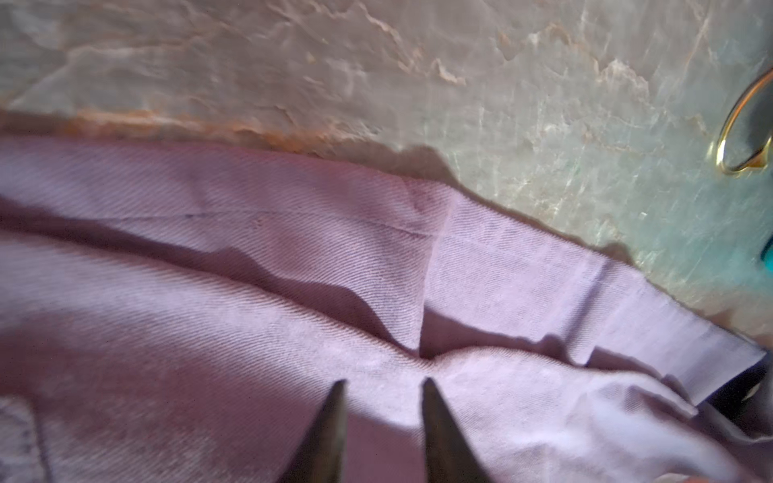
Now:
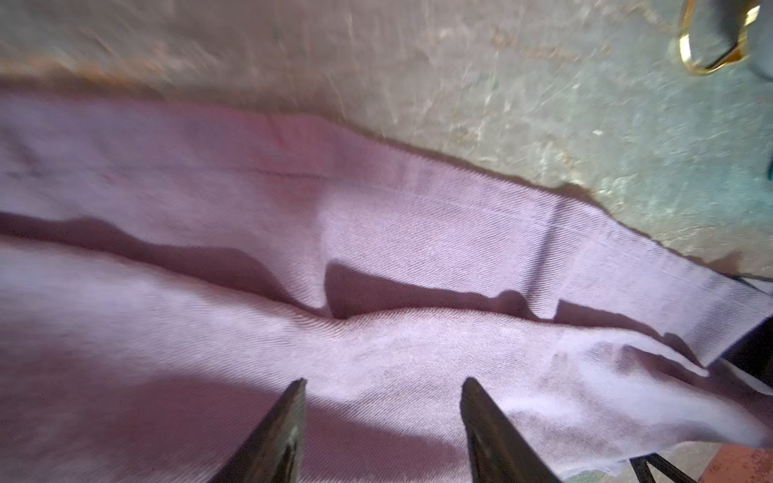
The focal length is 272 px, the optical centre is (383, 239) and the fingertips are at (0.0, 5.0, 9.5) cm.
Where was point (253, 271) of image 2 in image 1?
[358, 308]
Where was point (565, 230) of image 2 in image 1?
[610, 288]
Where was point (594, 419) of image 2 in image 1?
[597, 449]
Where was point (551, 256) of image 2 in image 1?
[594, 309]
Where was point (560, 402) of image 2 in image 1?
[577, 436]
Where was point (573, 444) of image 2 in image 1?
[581, 473]
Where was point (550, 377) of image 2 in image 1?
[574, 414]
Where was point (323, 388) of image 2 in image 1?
[394, 417]
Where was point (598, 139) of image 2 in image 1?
[642, 219]
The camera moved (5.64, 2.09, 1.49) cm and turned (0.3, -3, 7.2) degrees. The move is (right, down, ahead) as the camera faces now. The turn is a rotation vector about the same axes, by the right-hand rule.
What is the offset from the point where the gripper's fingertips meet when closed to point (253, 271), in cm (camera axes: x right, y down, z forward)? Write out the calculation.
In image 1: (358, 308)
Lens distortion: small
Corrected for the turn = (358, 308) rotated by (-0.3, 3, -7.2) degrees = (381, 311)
Disparity in x = 381 - 253 = 128 px
Pixels from centre = 381 - 383 = -2 px
Depth = (focal length * move right - pixels from centre * move ahead) / disparity = (272 * 5.64 - (-2) * 1.49) / 128 = (1534.08 - (-2.98)) / 128 = 1537.06 / 128 = 12.0 cm
Right of the camera = (x - centre x) * depth / focal length = (253 - 383) * 12.0 / 272 = -5.7 cm
Down from the camera = (y - centre y) * depth / focal length = (271 - 239) * 12.0 / 272 = 1.4 cm
Offset = (right, down, depth) - fingertips = (-5.7, 1.4, 12.0) - (0.0, 5.0, 9.5) = (-5.7, -3.6, 2.5) cm
Between the fingers? no
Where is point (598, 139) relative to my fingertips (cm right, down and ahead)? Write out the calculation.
In image 1: (642, 219)
Lens distortion: small
Corrected for the turn = (642, 219) rotated by (-0.3, 3, -7.2) degrees = (666, 184)
Disparity in x = 666 - 598 = 68 px
Pixels from centre = 666 - 383 = 283 px
Depth = (focal length * move right - pixels from centre * move ahead) / disparity = (272 * 5.64 - 283 * 1.49) / 68 = (1534.08 - 421.67) / 68 = 1112.41 / 68 = 16.4 cm
Right of the camera: about 13.0 cm
Down from the camera: about -5.7 cm
Offset = (right, down, depth) - fingertips = (13.0, -5.7, 16.4) - (0.0, 5.0, 9.5) = (13.0, -10.7, 6.9) cm
Between the fingers? no
